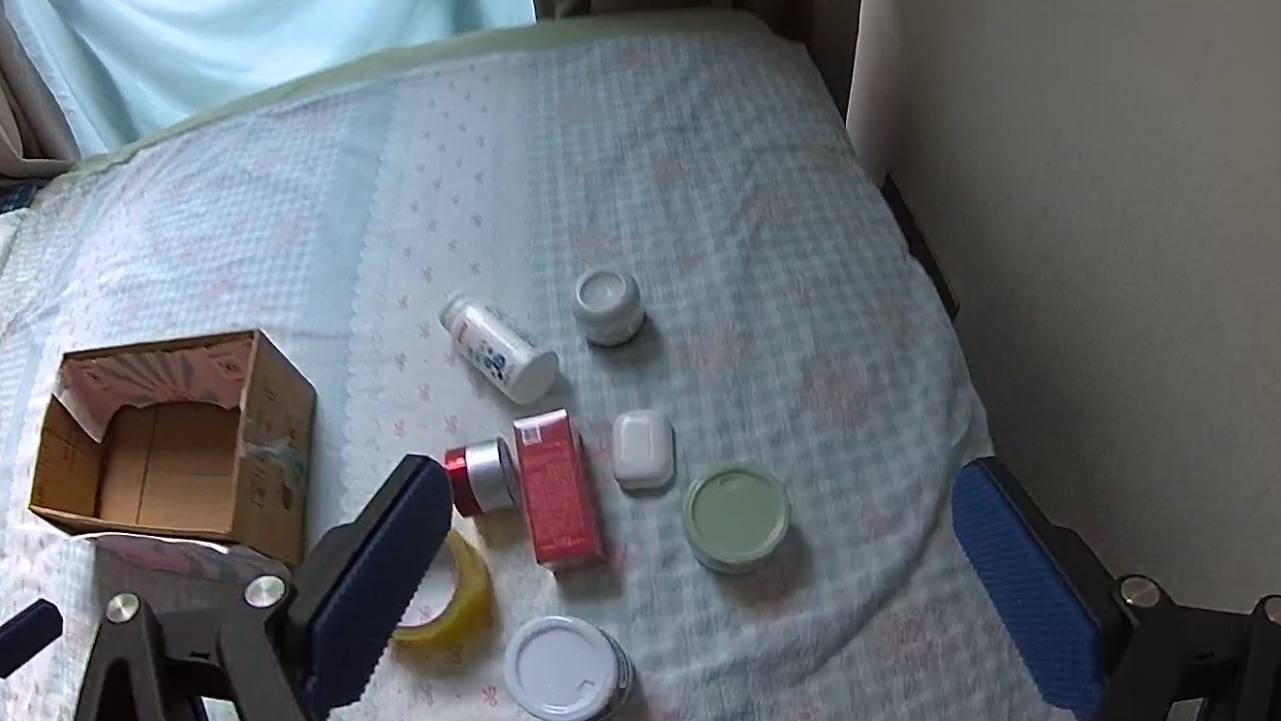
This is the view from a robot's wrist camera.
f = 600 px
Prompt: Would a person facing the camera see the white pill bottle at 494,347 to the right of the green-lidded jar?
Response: yes

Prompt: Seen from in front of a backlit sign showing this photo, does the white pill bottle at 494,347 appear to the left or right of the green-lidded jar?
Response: left

